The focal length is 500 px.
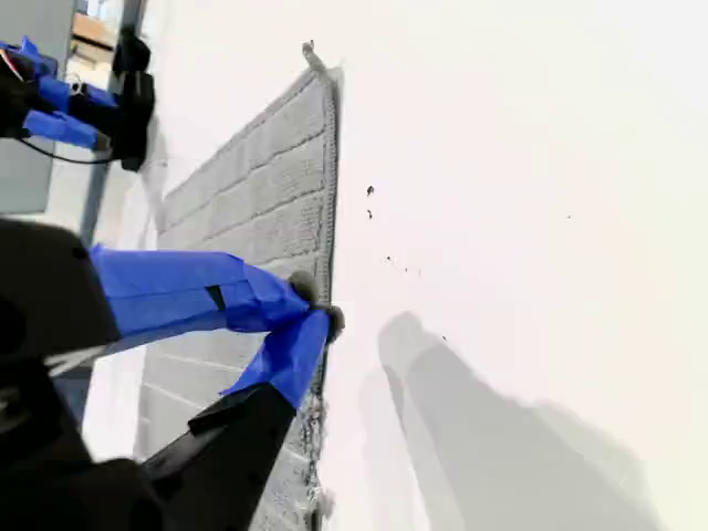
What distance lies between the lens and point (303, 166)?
215mm

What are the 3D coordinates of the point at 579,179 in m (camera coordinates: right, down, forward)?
(0.049, -0.019, 0.112)

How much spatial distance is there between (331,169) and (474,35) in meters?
0.073

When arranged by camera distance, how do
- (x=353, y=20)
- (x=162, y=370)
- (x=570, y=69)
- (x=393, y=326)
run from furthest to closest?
(x=162, y=370) > (x=353, y=20) > (x=393, y=326) > (x=570, y=69)

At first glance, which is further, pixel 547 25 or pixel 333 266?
pixel 333 266

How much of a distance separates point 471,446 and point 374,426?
3.9 cm

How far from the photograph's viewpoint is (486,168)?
0.439 ft

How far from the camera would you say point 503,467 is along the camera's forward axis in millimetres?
117

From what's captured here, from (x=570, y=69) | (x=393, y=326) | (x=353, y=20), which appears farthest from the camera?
(x=353, y=20)

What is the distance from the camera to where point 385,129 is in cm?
17.3

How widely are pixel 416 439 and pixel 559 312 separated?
5.7 centimetres

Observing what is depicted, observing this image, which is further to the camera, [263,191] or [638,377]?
[263,191]

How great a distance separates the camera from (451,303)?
0.138 metres

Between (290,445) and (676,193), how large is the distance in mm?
153

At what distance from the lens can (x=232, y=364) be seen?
254 mm

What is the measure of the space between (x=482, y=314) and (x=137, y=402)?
0.384m

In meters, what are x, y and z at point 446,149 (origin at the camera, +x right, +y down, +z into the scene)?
(0.026, -0.034, 0.147)

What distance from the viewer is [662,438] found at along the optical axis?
0.299ft

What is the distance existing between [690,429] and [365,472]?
0.317 ft

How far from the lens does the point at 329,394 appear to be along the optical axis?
0.179m

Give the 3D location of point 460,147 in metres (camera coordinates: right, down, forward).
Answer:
(0.029, -0.033, 0.143)

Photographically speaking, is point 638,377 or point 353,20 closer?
point 638,377

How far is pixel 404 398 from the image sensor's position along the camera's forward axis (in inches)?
5.81
